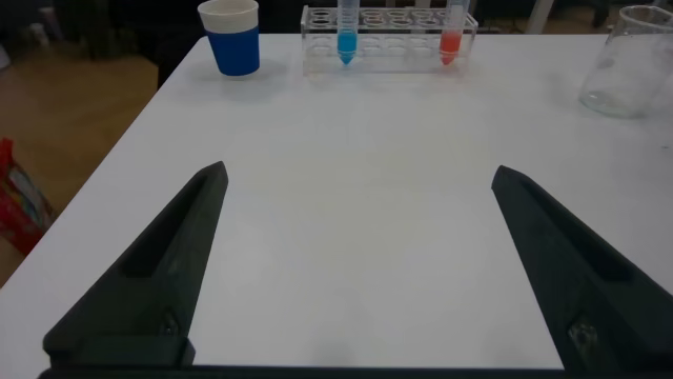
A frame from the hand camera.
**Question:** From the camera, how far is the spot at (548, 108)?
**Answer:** approximately 42.7 cm

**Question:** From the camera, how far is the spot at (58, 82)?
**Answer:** approximately 208.3 cm

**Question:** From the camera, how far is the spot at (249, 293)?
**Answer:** approximately 24.5 cm

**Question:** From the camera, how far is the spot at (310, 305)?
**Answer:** approximately 23.9 cm

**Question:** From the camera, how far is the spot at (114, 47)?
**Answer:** approximately 244.1 cm

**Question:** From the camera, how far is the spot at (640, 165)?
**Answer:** approximately 34.8 cm

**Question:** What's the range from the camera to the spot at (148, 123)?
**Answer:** approximately 40.3 cm

